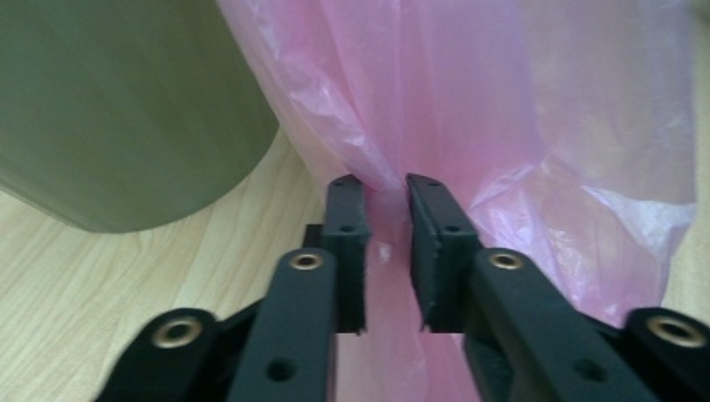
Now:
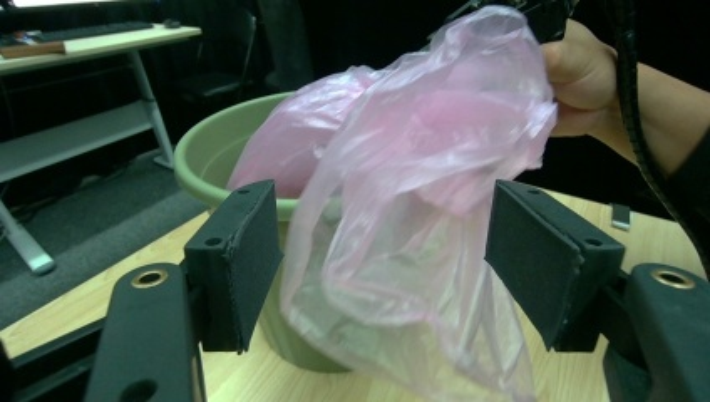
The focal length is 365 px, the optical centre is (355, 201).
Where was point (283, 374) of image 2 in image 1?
[66, 245]
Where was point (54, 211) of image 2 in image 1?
out of view
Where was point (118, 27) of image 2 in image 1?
out of view
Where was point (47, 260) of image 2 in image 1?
out of view
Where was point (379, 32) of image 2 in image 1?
out of view
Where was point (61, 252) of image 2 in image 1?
out of view
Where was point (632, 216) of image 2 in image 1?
out of view
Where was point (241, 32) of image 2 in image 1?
out of view
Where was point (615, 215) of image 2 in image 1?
out of view
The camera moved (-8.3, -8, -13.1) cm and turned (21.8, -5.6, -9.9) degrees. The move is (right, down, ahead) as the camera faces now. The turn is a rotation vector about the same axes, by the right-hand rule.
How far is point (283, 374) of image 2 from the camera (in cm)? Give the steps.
Match in image 1: (66, 245)
Lens distortion: small
Without the rotation = (66, 245) rotated by (-21.8, 5.6, 9.9) degrees = (81, 338)
Parallax in x = 81 - 283 = -202 px
Pixels from centre = 81 - 355 = -274 px
Depth = (focal length * move right - pixels from centre * move ahead) / parallax = (365 * (-8.3) - (-274) * (-13.1)) / (-202) = (-3029.5 - 3589.4) / (-202) = -6618.9 / (-202) = 32.8 cm
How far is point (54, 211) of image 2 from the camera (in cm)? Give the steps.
Match in image 1: out of view, so can't triangulate
Depth ~ 173.7 cm
